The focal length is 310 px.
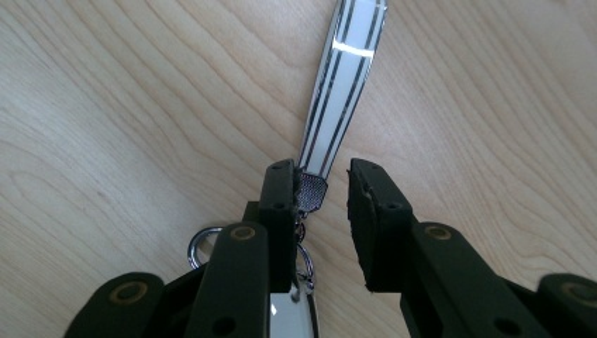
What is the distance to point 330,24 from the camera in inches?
4.82

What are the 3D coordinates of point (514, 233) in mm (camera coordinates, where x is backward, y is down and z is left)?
(-156, 33, -111)

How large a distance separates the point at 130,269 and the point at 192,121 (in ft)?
0.247

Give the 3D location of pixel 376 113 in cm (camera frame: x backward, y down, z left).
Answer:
(-13.6, -2.5, -3.5)

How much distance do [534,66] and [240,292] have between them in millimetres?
160

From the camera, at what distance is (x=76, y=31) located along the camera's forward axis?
4.67 inches

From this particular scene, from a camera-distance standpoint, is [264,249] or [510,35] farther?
[510,35]

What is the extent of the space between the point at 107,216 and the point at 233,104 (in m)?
0.075

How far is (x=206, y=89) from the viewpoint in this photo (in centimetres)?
12.7

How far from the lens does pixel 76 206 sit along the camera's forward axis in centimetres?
13.3

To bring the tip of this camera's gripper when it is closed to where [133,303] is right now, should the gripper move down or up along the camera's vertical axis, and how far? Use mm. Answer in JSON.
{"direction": "down", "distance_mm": 17}

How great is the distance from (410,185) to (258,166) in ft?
0.236

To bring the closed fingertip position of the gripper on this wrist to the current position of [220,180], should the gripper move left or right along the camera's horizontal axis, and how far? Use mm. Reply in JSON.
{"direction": "left", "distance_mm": 43}

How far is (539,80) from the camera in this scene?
0.140m

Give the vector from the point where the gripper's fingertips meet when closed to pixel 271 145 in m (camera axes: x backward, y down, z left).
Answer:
(-0.023, -0.017, 0.021)

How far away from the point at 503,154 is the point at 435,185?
3.6cm

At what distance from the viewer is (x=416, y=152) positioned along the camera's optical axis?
0.142m

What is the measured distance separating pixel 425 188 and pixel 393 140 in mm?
29

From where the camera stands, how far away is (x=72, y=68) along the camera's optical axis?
12.1 cm

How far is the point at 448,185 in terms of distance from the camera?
147mm

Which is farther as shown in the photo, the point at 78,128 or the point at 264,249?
the point at 78,128

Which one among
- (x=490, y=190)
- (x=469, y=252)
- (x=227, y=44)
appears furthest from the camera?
(x=490, y=190)

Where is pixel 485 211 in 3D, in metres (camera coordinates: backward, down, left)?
(-0.152, 0.022, -0.093)

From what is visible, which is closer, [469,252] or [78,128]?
[469,252]

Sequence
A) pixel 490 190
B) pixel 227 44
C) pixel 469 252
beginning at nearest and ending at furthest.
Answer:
pixel 469 252 < pixel 227 44 < pixel 490 190

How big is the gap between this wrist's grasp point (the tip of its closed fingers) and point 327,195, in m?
0.031

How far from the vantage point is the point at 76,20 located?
0.118 metres
